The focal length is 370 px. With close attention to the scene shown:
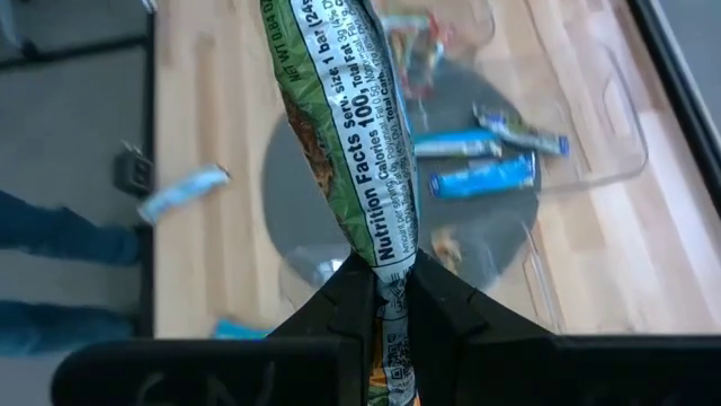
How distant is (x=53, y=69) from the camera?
1.634 m

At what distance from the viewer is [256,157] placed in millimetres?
526

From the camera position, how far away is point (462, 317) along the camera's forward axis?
0.065 meters

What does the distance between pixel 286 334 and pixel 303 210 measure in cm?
44.3

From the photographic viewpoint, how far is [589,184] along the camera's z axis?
47.5 centimetres

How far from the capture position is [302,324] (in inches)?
2.44

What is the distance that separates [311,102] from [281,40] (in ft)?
0.048

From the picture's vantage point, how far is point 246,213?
0.505m

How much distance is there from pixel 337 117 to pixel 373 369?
0.061 m

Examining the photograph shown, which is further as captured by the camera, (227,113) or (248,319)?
(227,113)

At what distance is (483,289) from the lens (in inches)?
17.87

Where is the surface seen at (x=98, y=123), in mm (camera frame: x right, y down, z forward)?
(-1098, -318, 1536)

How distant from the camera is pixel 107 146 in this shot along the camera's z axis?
150.1 cm

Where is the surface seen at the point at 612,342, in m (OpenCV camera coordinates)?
(0.025, 0.014, 0.035)

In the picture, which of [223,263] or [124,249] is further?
[124,249]

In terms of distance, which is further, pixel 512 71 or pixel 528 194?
pixel 512 71

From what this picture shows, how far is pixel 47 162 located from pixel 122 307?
2.388 feet
